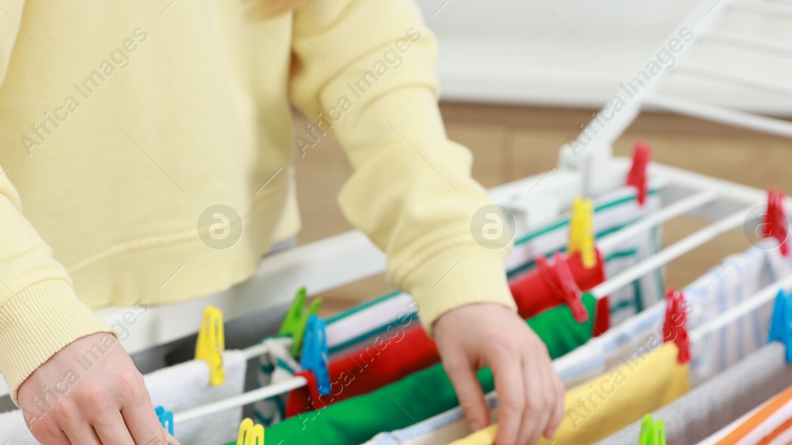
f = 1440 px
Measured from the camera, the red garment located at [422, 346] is 44.8 in away.
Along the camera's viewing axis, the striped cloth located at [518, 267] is 50.4 in out.
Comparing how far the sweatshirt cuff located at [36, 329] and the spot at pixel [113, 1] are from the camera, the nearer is the sweatshirt cuff located at [36, 329].
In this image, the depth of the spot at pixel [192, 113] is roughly 44.5 in.
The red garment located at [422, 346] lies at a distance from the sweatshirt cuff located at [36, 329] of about 13.5 in.
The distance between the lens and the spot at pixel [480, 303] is 42.7 in.
